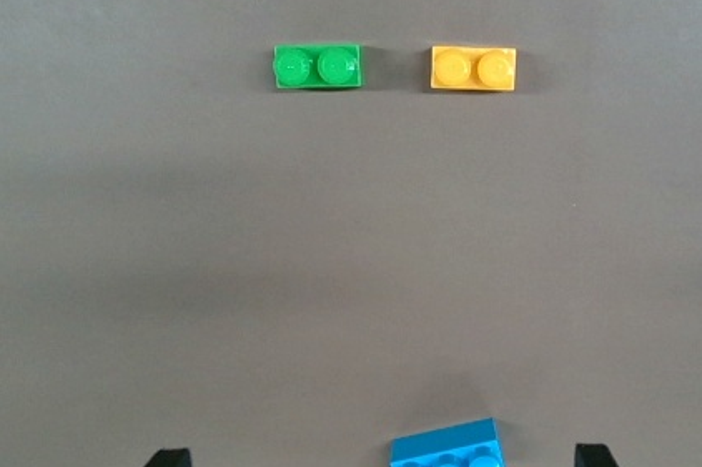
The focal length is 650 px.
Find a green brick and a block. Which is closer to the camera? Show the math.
Green brick: pixel (301, 65), depth: about 46.5 cm
Block: pixel (443, 457), depth: about 54.5 cm
Compare the depths: 46.5 < 54.5
Closer to the camera: green brick
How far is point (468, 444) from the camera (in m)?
0.549
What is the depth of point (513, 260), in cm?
54.7
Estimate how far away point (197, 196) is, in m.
0.534
